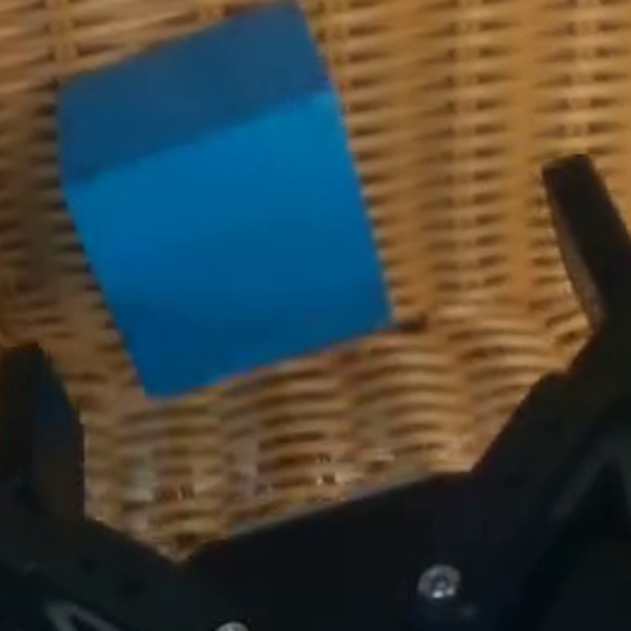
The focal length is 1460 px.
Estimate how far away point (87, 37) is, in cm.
29.4
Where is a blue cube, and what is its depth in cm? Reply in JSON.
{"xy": [208, 172], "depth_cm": 25.8}
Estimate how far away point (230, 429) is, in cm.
33.4
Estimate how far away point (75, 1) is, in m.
0.290
